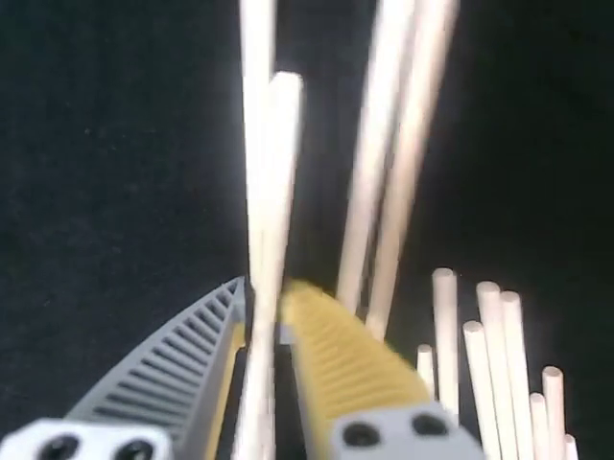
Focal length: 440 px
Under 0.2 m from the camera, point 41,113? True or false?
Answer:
true
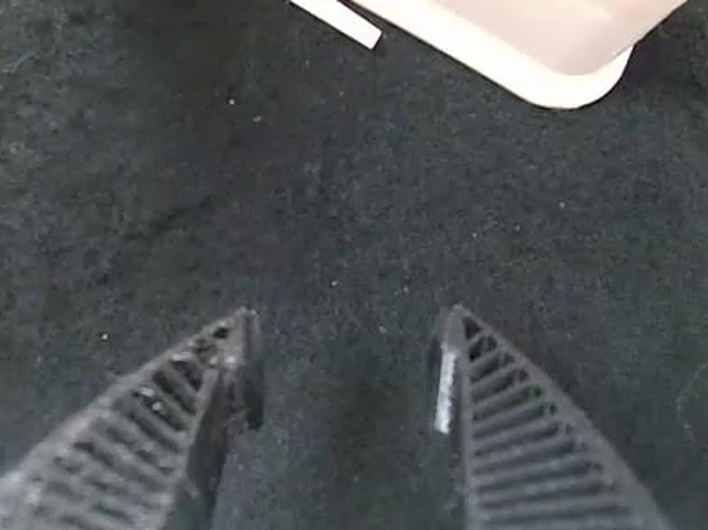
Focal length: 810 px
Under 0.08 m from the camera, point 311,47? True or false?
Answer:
false
